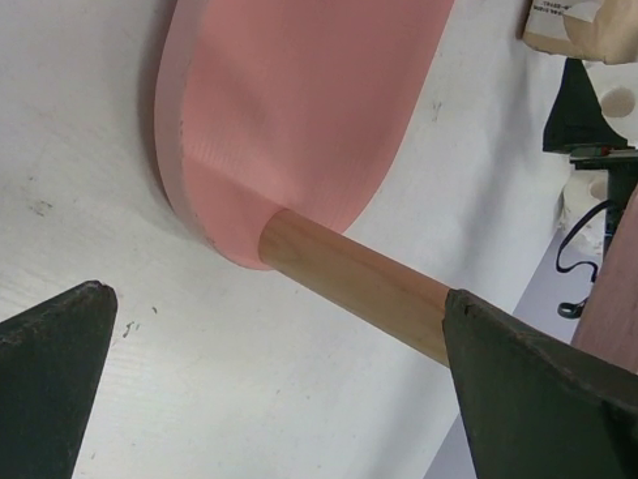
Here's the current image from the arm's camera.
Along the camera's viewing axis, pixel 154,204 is 25 cm out.
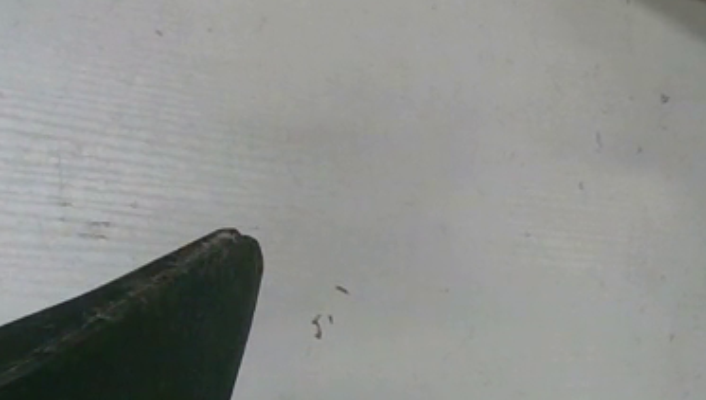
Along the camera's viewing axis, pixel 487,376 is 33 cm out.
